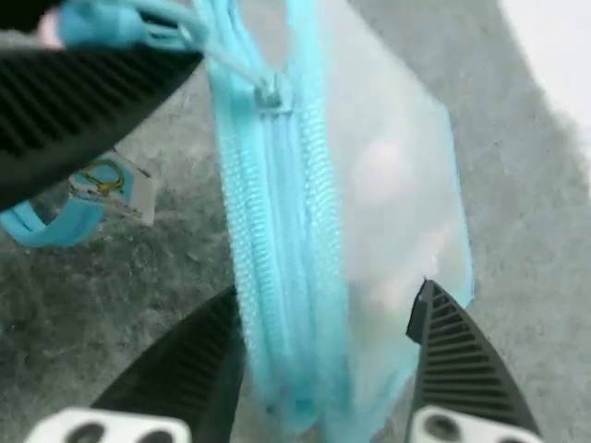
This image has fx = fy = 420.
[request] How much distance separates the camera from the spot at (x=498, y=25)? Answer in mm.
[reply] 357
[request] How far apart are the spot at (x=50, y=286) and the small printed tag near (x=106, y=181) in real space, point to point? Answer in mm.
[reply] 74
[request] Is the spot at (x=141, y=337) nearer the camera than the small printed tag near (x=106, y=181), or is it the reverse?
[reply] small printed tag near (x=106, y=181)
